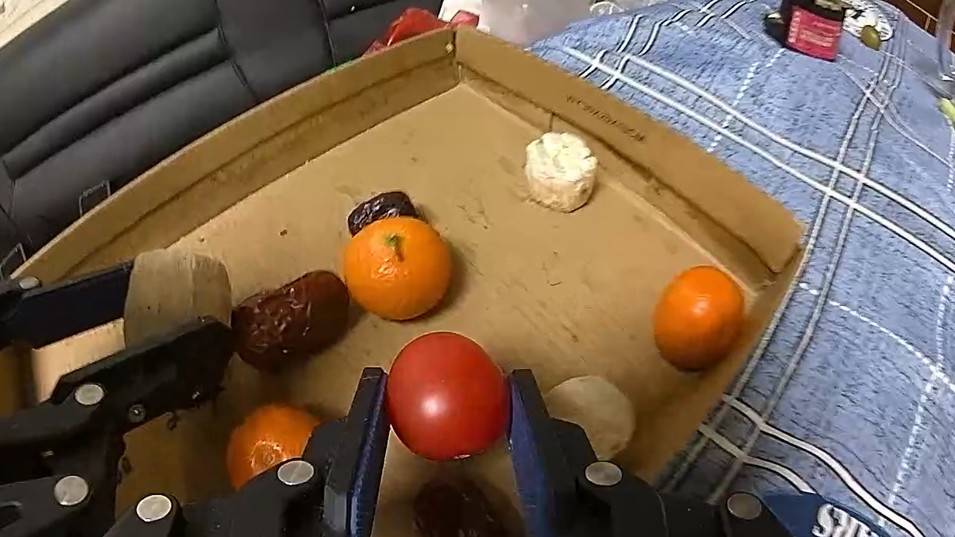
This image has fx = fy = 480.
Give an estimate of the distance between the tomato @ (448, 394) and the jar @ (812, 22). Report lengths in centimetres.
37.8 cm
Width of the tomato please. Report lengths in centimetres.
2.9 cm
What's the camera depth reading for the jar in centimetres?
24.6 cm
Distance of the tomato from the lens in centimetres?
10.5 cm
